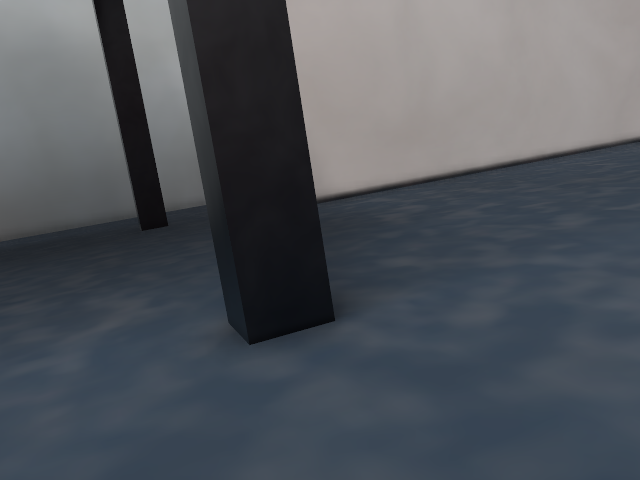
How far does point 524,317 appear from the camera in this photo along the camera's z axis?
1.016ft

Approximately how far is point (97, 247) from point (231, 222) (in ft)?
2.582

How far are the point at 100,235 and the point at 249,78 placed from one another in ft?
3.471

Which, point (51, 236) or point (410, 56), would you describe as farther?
point (51, 236)

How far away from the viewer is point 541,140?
1.412m

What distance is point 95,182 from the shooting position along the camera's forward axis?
1.650 metres

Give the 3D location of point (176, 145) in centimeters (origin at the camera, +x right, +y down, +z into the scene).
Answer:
(-46.8, -30.8, 173.2)

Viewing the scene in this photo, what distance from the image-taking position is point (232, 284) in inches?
13.66

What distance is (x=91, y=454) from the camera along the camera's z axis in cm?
22.9

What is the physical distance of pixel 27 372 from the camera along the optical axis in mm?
350

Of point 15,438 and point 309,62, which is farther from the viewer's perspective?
point 309,62

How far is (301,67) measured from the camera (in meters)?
1.142

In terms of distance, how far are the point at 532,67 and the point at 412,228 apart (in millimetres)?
932

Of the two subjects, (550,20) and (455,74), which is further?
(550,20)

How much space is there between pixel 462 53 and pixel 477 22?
0.290 feet

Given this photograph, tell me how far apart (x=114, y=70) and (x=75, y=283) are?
67.1 centimetres

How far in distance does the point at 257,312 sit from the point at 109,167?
1488 millimetres

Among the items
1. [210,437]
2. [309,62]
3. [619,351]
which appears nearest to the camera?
[210,437]

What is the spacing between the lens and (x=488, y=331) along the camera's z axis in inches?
11.70

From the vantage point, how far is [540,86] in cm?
139.4

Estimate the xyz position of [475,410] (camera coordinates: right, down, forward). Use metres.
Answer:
(0.063, 0.069, 0.216)

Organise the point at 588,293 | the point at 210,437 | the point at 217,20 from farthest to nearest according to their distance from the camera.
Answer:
the point at 588,293 > the point at 217,20 > the point at 210,437

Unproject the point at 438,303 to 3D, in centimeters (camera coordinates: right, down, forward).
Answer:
(8.0, 4.3, 36.0)
